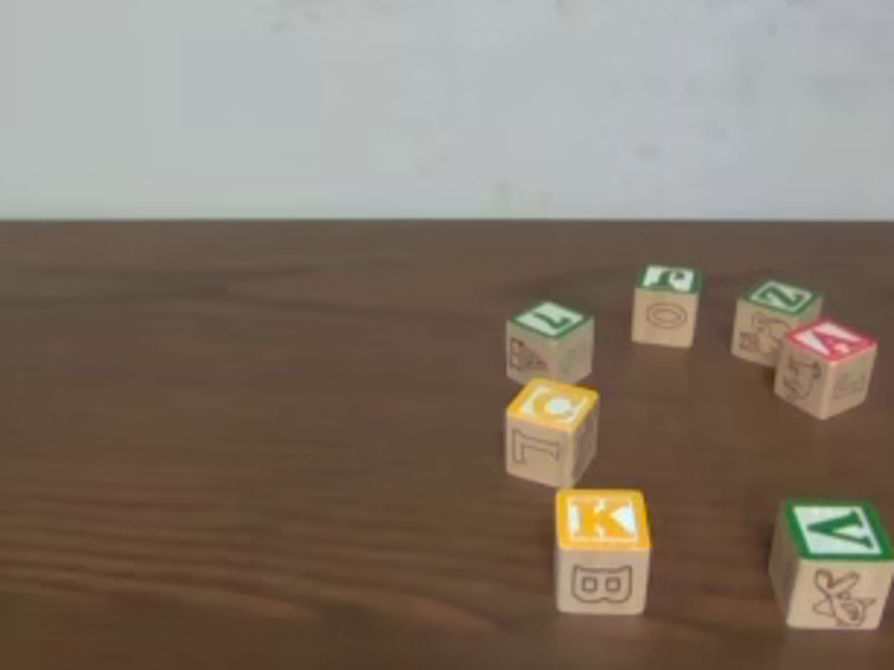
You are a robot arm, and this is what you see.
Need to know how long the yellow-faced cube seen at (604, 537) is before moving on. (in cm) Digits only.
4.1
